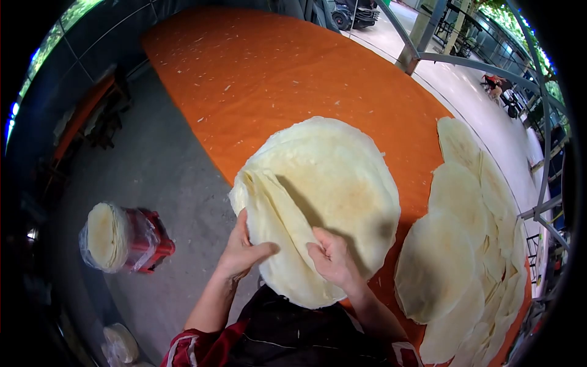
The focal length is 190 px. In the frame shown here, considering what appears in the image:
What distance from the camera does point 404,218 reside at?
50.4cm

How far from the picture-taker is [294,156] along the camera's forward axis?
0.447 m

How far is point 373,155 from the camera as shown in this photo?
461 millimetres

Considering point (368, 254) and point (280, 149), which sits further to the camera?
point (280, 149)

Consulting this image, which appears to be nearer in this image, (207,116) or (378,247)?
(378,247)

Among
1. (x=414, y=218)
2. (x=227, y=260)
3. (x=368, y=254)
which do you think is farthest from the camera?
(x=414, y=218)

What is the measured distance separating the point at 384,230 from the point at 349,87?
1.900 feet

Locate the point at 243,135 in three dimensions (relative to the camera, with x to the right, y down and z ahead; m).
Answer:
(-0.150, -0.155, 0.568)

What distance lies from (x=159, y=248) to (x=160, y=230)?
0.152 m

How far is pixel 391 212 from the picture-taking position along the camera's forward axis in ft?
1.330

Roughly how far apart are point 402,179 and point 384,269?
295mm

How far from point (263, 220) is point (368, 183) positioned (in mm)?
289

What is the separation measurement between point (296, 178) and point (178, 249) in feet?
4.154

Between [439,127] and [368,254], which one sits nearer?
[368,254]

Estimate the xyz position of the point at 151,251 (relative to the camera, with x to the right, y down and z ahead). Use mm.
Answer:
(-965, 461, 980)

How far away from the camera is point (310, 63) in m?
0.711

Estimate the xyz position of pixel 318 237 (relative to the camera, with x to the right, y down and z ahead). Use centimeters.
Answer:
(4.3, 8.0, 28.1)

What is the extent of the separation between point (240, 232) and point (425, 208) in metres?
0.580

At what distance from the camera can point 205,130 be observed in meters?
0.584

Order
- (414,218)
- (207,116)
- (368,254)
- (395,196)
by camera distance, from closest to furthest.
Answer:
(368,254)
(395,196)
(414,218)
(207,116)

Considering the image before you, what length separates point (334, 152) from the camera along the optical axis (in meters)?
0.454

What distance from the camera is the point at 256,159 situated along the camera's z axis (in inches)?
17.38

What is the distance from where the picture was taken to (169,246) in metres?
1.194
